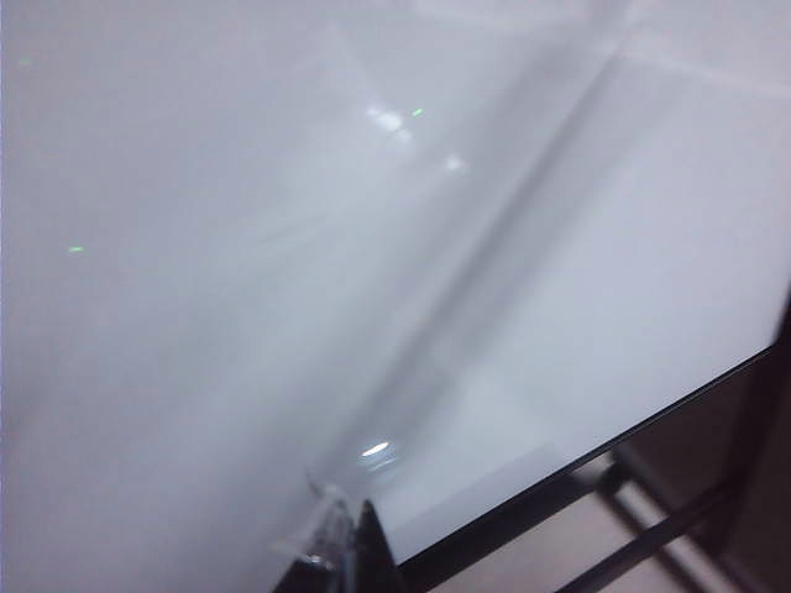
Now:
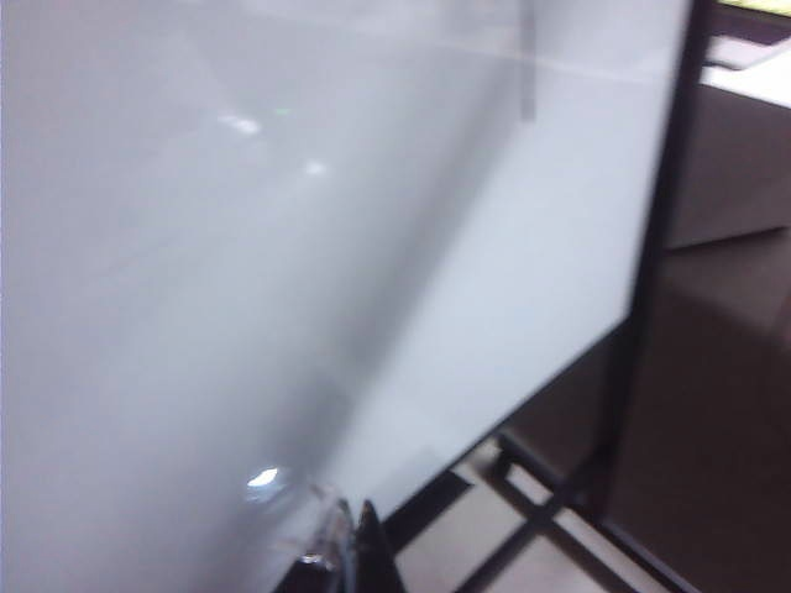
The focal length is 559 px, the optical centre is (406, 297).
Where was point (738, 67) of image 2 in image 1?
out of view
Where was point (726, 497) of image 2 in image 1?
out of view
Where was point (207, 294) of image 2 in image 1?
[380, 277]
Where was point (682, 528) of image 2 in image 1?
out of view
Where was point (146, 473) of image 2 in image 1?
[311, 425]
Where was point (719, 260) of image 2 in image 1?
out of view
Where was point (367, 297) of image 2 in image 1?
[514, 293]
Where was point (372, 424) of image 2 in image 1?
[502, 414]
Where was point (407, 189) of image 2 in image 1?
[566, 195]
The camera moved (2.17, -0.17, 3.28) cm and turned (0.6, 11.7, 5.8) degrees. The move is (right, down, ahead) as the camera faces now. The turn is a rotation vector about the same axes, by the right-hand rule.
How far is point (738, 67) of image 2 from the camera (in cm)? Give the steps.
Same point in image 1: out of view, so can't triangulate
Depth by eye ≈ 102.7 cm
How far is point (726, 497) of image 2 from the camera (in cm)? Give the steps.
Same point in image 1: out of view, so can't triangulate
Depth by eye ≈ 126.7 cm
